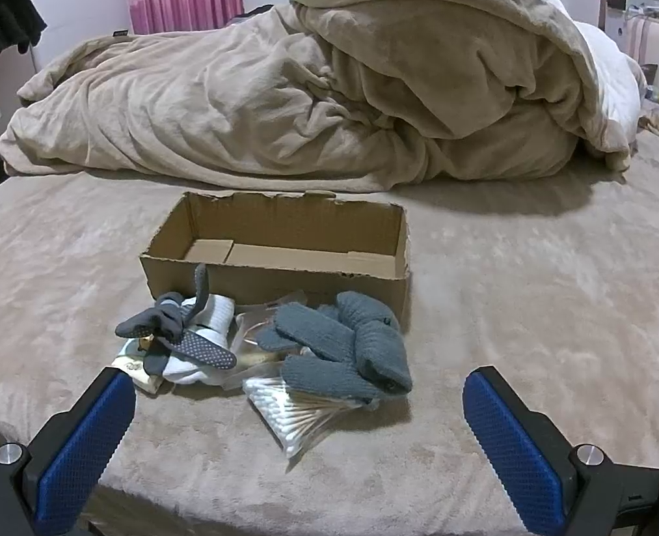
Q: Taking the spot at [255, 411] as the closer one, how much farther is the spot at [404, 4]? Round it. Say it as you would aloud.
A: Seven centimetres
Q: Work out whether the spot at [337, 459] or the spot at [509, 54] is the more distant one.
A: The spot at [509, 54]
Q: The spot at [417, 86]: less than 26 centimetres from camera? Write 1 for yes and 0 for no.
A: 0
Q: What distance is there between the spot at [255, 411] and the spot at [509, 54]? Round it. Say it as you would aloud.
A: Forty-eight centimetres
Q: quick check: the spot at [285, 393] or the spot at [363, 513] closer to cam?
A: The spot at [363, 513]
